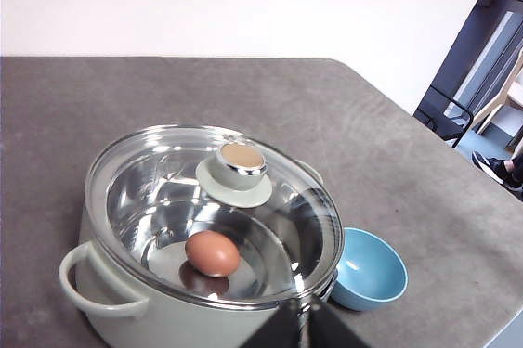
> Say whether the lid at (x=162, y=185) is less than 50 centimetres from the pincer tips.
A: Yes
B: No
A
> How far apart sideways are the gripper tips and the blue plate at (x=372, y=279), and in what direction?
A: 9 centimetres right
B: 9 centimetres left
A
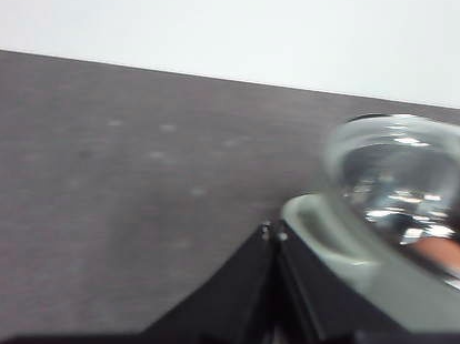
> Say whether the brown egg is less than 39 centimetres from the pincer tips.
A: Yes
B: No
A
